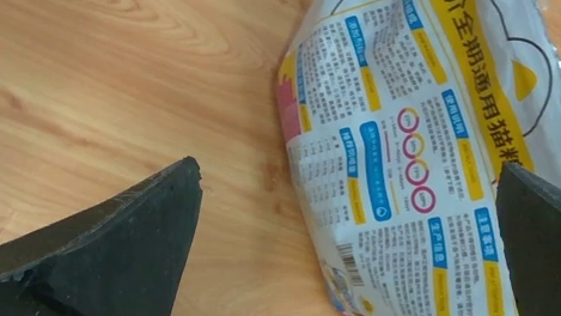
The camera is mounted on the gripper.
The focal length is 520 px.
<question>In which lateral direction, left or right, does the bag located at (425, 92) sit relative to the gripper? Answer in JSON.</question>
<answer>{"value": "right"}</answer>
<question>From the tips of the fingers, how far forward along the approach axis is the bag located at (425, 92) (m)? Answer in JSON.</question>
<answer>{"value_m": 0.151}</answer>
